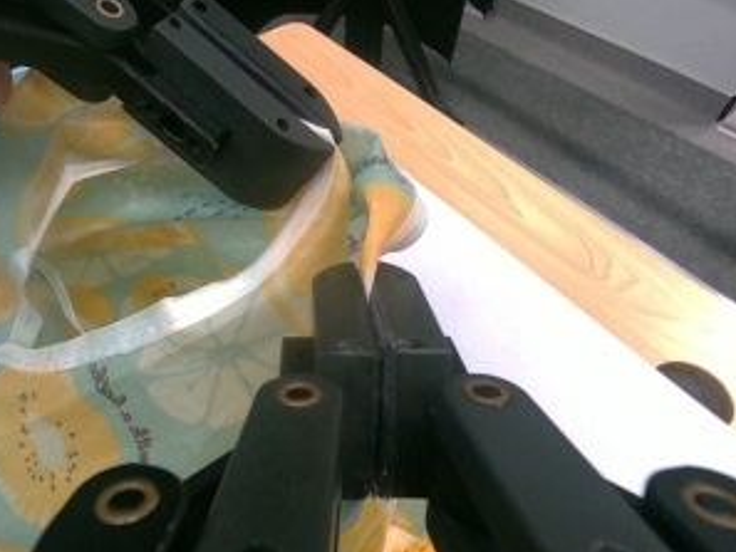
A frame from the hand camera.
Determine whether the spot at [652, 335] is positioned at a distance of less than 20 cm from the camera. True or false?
False.

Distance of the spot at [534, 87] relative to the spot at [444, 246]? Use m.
1.380 m or so.

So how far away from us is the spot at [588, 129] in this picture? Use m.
About 1.513 m from the camera.

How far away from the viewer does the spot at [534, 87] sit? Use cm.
It's roughly 161.9 cm from the lens.

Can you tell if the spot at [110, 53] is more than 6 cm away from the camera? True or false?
True.

